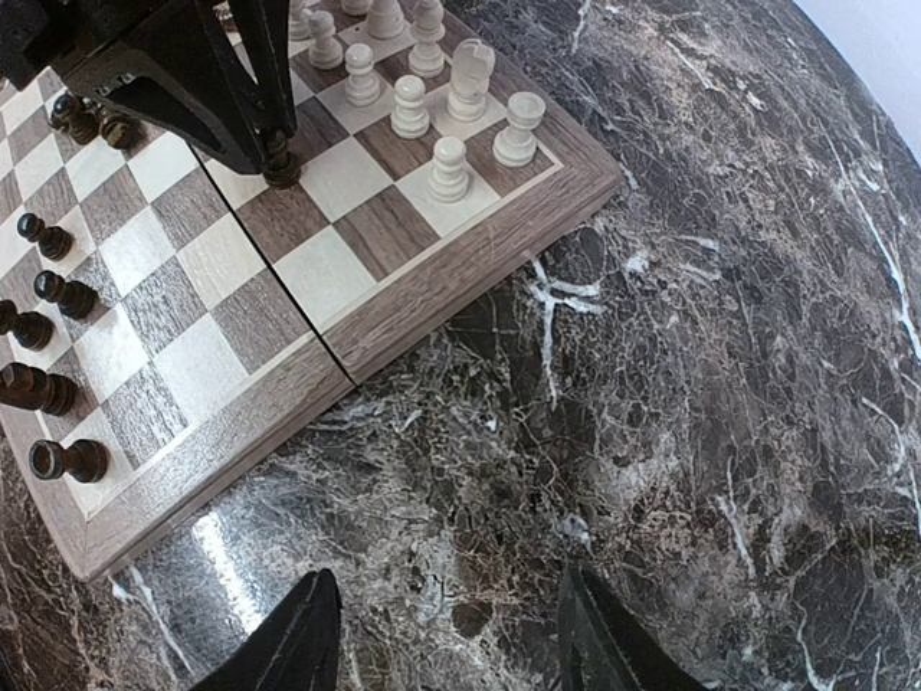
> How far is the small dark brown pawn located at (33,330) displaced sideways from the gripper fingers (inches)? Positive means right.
-6.7
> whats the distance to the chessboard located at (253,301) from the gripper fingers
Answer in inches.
5.0
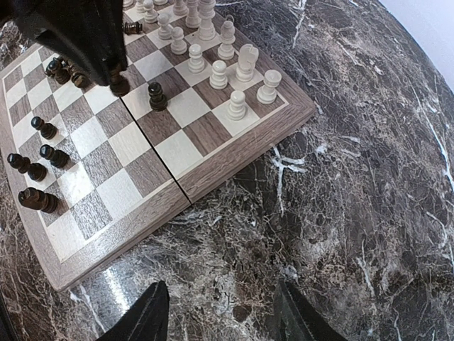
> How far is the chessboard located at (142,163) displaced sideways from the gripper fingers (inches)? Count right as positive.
-2.5
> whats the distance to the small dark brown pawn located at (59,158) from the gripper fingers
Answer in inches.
6.8
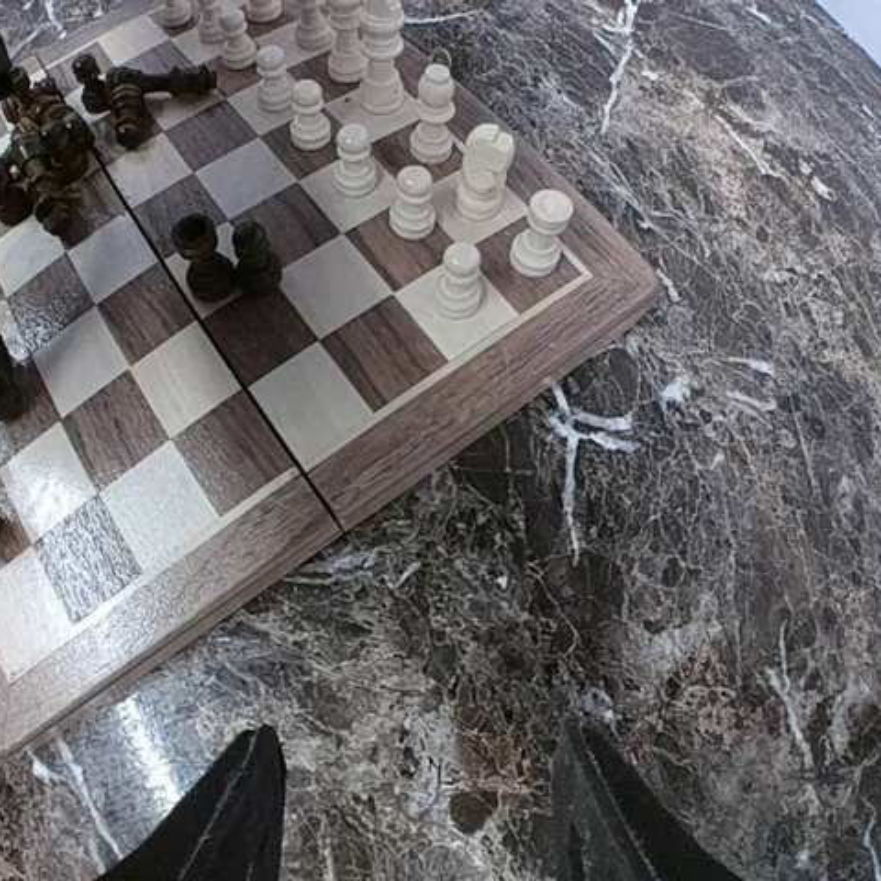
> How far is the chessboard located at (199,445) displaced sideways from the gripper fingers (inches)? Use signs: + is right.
-2.7
